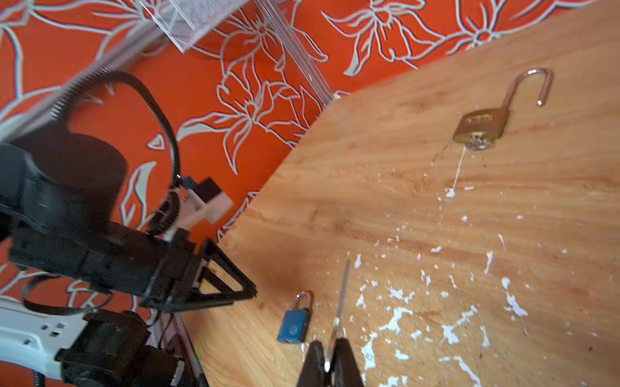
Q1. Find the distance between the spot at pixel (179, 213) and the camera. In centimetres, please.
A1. About 31.5 centimetres from the camera.

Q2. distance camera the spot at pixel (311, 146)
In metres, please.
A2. Close to 0.751 metres.

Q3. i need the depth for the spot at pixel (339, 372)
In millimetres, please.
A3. Its depth is about 74 millimetres.

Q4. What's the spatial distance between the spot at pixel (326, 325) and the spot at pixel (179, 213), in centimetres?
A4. Somewhere around 20.7 centimetres.

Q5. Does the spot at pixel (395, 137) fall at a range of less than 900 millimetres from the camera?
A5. yes

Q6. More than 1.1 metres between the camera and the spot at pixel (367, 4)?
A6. no

